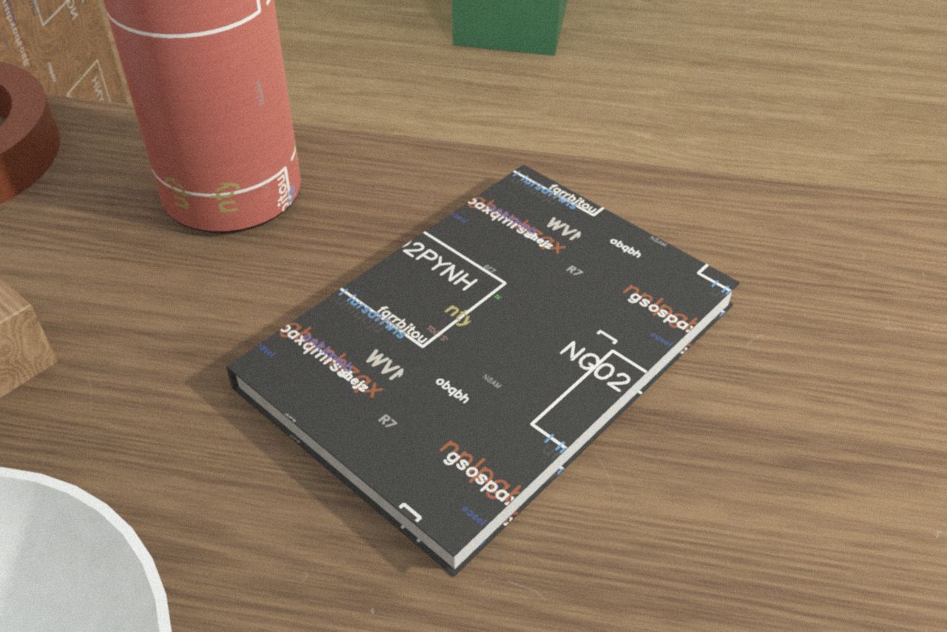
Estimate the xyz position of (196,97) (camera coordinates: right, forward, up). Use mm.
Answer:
(-111, 378, 88)

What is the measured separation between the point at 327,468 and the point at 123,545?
0.273 feet

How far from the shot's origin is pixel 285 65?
2.140m

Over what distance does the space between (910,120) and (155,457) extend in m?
2.027

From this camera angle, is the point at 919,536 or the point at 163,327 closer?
the point at 919,536

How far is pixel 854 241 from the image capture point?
0.436 metres

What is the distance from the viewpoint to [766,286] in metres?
0.414

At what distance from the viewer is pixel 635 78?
2.120m

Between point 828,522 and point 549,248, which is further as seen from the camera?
point 549,248

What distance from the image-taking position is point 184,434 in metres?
0.355

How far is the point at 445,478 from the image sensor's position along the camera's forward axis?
0.326m

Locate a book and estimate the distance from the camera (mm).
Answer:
[482, 358], 364 mm

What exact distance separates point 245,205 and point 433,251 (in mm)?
89

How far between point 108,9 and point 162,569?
213 mm

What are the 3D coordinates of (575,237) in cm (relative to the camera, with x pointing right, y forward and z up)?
(4.5, 41.5, 3.5)

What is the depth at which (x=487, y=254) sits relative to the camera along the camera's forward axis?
1.333 ft

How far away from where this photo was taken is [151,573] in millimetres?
268
